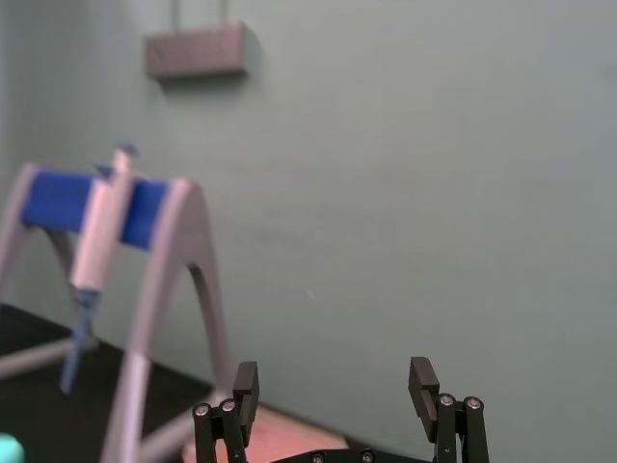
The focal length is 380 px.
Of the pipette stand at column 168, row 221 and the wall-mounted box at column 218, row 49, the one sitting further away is the wall-mounted box.
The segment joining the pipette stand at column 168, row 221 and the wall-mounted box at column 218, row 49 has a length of 541 millimeters.
